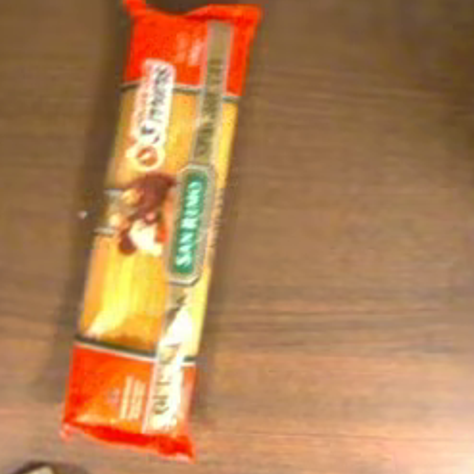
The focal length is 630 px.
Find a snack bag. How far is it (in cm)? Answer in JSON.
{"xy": [154, 242], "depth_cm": 42.1}
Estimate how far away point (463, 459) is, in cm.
44.3
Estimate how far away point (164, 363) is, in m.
0.41
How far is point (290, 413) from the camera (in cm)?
44.3
